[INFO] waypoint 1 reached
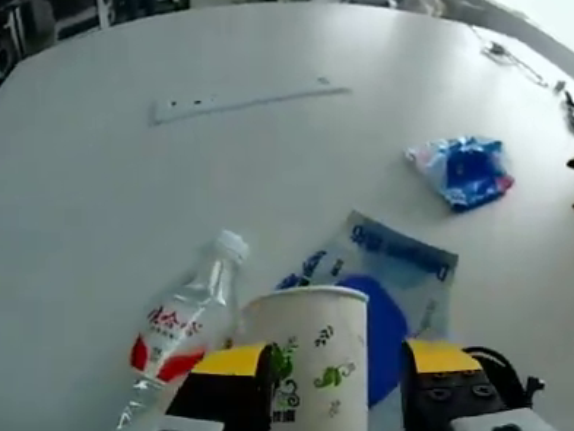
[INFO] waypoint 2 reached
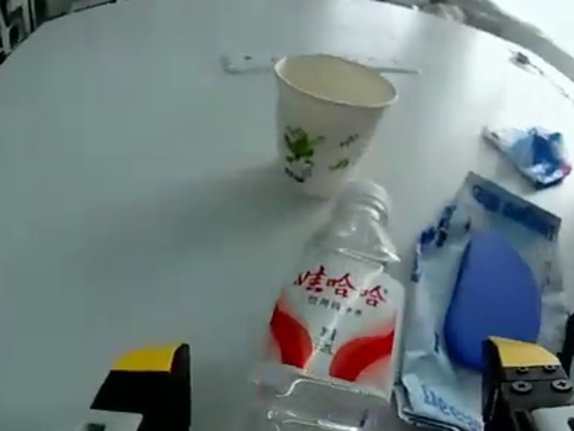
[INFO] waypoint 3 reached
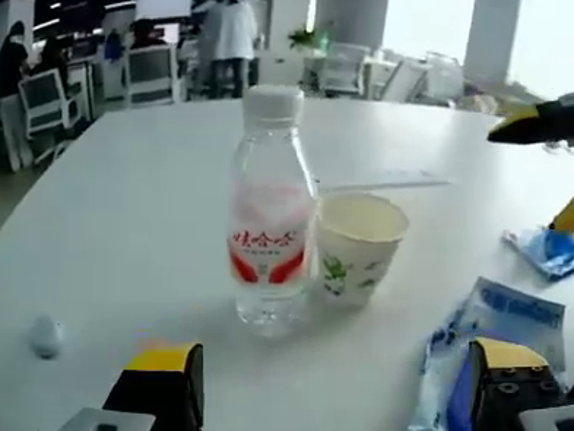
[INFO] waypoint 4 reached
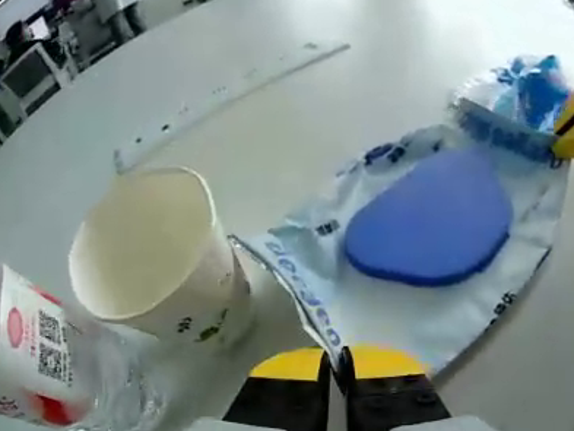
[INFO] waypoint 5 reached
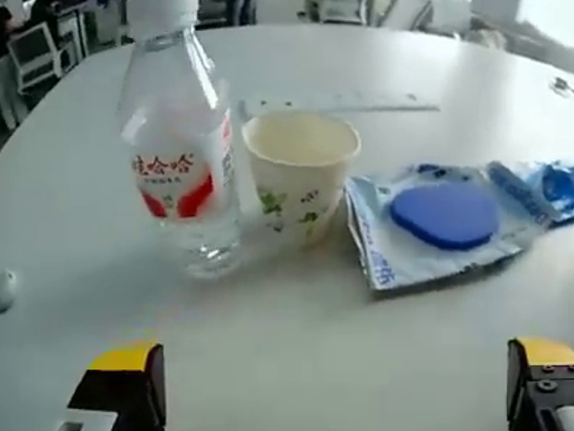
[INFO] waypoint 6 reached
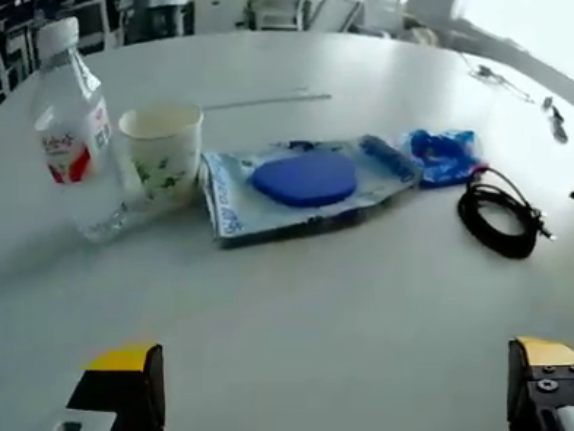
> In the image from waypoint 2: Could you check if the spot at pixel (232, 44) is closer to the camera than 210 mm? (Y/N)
N
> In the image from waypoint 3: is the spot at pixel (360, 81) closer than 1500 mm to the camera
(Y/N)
N
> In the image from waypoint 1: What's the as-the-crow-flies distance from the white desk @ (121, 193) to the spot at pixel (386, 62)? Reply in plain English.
I'd say 535 mm.
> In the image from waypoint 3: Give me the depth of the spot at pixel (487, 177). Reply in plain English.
Close to 515 mm.
